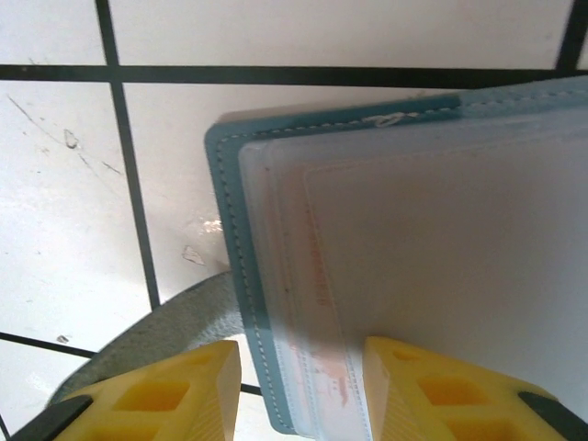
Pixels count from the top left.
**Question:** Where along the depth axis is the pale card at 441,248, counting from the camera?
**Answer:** 78 millimetres, roughly.

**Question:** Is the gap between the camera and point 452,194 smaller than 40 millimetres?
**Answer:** no

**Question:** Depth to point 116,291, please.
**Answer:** The depth is 121 millimetres.

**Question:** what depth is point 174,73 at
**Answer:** It's about 87 millimetres away.

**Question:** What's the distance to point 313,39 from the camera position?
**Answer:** I'd say 77 millimetres.

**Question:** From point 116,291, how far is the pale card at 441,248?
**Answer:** Around 103 millimetres, point to point.

